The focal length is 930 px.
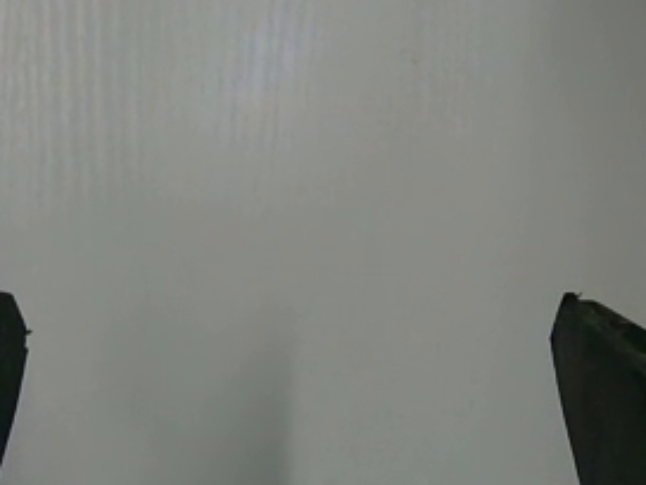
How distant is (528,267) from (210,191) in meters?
0.115

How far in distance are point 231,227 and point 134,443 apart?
0.064m

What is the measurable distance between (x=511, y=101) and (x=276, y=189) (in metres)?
0.091

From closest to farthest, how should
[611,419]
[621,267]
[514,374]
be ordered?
[611,419] < [514,374] < [621,267]

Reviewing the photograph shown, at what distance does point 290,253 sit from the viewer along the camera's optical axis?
10.66 inches

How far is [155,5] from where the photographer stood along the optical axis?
251 mm

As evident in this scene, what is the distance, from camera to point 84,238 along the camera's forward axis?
24.4cm

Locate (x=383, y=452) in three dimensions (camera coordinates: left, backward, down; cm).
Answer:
(-1.8, -28.6, 6.4)

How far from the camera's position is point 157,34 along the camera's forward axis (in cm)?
25.1

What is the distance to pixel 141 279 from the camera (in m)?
0.251

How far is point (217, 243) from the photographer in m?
0.260

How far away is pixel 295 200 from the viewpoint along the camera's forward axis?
27.1cm

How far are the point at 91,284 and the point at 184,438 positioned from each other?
0.050 m

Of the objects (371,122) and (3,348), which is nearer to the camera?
(3,348)

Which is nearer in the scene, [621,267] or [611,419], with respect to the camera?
[611,419]

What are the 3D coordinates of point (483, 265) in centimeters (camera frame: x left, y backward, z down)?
(-5.2, -30.3, 0.7)

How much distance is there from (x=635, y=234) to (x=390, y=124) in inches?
4.29

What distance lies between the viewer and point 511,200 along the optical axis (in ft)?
1.010

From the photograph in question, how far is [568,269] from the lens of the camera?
32.0cm

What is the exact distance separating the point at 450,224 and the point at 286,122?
2.55 inches

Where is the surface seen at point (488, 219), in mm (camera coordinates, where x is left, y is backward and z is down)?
(-54, -303, -8)

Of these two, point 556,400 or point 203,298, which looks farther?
point 556,400

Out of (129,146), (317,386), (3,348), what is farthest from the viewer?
(317,386)
